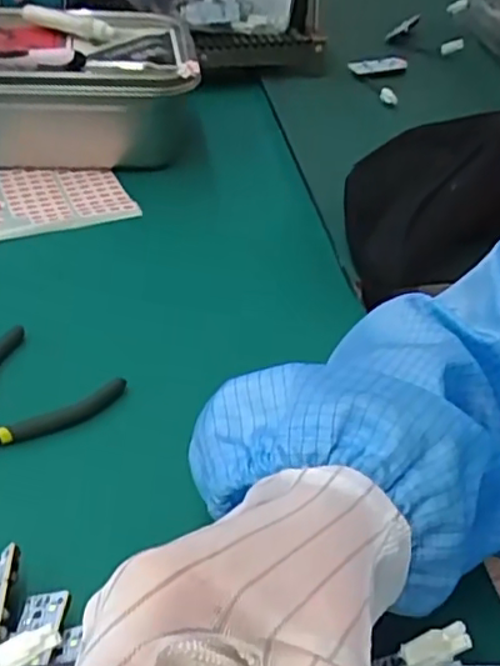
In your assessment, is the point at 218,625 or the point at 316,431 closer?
the point at 218,625

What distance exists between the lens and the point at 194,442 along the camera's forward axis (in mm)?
285

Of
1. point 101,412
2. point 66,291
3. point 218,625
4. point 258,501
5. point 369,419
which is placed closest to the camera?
point 218,625

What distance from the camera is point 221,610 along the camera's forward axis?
0.168 meters

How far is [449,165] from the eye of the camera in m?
0.528

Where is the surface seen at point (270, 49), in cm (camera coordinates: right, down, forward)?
(2.1, -31.0, 79.3)

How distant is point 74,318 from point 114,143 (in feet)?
0.528

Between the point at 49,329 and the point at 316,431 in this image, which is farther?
the point at 49,329

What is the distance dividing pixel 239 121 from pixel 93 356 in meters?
0.294

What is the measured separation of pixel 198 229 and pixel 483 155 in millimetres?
234

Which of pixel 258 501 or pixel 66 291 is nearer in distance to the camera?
pixel 258 501

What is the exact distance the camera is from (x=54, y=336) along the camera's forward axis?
0.584m

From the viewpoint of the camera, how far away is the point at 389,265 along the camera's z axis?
1.671 ft

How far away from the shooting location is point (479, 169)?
0.521 meters

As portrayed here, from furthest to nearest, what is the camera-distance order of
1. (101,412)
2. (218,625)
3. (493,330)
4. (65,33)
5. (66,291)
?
1. (65,33)
2. (66,291)
3. (101,412)
4. (493,330)
5. (218,625)

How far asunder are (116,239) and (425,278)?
251 millimetres

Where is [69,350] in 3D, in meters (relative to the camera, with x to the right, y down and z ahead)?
(-0.156, 0.016, 0.593)

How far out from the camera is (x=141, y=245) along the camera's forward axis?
596 millimetres

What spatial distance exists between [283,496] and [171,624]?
0.058 metres

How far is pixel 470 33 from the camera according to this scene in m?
0.894

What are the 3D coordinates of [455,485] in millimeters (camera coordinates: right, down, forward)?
(69, 51, 234)

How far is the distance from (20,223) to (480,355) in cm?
38.0

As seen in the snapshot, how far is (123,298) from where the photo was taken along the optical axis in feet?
1.975
